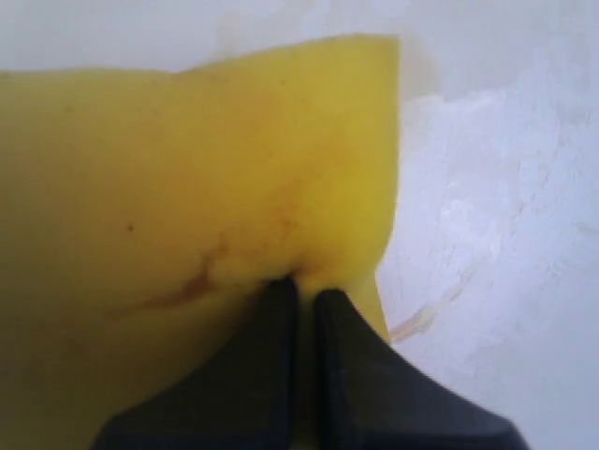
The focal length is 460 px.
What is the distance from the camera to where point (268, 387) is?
2.61 inches

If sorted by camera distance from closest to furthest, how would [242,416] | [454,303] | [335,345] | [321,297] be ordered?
[242,416] → [335,345] → [321,297] → [454,303]

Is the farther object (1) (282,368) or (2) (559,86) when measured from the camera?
(2) (559,86)

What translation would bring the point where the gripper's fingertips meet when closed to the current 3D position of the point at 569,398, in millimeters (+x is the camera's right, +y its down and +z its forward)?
(99, 38, 53)

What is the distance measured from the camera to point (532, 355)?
6.73 inches

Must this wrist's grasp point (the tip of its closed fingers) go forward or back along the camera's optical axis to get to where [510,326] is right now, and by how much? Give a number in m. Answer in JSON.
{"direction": "forward", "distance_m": 0.050}

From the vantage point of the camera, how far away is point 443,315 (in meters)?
0.166

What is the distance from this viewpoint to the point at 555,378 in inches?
6.77

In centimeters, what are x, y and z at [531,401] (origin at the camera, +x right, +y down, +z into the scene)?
(8.6, 7.2, 17.1)

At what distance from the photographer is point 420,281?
0.540 feet

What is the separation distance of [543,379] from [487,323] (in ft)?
0.099

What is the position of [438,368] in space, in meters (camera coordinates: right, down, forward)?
(0.050, 0.058, 0.167)

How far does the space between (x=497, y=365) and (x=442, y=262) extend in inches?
1.71

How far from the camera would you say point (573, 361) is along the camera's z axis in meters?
0.172

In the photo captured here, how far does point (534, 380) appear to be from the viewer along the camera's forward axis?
0.562 ft

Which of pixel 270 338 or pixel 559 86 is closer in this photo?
pixel 270 338

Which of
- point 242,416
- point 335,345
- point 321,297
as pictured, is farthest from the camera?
point 321,297

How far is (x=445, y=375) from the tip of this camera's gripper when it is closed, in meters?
0.075

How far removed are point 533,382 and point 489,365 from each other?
0.060 feet

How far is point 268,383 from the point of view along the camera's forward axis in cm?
6.8

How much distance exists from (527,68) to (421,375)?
139 millimetres

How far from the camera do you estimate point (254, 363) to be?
75 mm

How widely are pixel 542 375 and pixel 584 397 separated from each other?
1.9cm

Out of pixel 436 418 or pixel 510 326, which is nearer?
pixel 436 418

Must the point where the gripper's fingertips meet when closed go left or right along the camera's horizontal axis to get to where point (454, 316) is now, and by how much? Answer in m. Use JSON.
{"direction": "right", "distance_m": 0.055}

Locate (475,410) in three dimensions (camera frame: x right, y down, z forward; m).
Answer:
(0.023, 0.026, 0.061)
